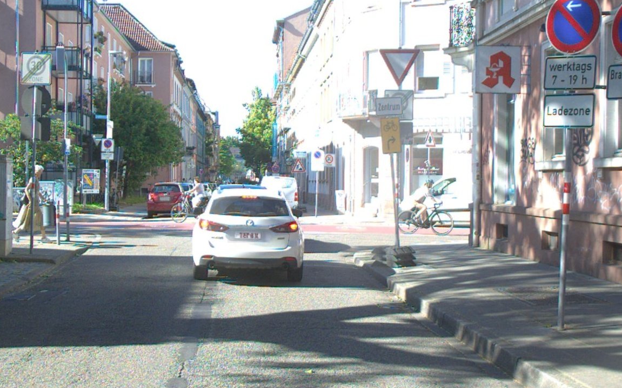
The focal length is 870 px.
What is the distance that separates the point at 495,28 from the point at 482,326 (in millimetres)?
10416

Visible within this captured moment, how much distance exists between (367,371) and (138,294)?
5.69m

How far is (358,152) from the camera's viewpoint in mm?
39430

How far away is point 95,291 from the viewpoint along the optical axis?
499 inches

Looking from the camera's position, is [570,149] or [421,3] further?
[421,3]

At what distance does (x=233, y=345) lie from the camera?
851 cm

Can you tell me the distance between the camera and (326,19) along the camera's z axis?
53.7 metres

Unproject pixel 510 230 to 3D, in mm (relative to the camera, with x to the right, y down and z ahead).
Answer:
(3849, 660, 17058)

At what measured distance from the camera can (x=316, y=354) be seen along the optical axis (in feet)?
26.9

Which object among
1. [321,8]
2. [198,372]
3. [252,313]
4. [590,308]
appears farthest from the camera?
[321,8]

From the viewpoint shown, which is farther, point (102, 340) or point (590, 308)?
point (590, 308)

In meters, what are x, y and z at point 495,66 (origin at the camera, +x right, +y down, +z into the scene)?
(3.34, -2.21, 16.00)

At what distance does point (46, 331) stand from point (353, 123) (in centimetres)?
3061

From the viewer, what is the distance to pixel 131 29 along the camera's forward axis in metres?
78.3

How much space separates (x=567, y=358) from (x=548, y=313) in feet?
7.37

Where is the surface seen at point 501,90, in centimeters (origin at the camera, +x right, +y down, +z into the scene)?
(345, -179, 1601)

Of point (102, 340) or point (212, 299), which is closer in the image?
point (102, 340)

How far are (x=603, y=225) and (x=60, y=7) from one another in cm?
3451

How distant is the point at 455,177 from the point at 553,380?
82.2 feet

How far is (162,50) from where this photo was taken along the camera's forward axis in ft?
251

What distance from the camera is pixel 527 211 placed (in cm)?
1600

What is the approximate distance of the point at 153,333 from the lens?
356 inches

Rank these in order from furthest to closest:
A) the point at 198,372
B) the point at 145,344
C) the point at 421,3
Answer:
the point at 421,3 > the point at 145,344 > the point at 198,372
